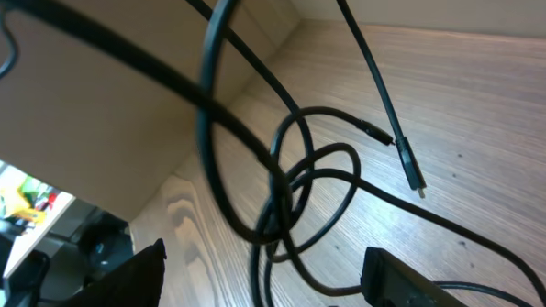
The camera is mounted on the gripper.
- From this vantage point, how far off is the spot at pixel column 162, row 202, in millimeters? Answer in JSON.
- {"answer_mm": 809}
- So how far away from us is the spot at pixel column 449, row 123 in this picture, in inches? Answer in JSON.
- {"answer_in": 16.7}
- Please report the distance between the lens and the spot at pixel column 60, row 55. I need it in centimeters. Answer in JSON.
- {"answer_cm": 61.6}
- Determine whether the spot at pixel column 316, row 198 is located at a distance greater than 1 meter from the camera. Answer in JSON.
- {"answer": false}
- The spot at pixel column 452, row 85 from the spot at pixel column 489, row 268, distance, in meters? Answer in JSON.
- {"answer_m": 0.267}
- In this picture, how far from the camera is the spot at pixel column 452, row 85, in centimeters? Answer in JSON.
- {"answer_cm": 45.2}
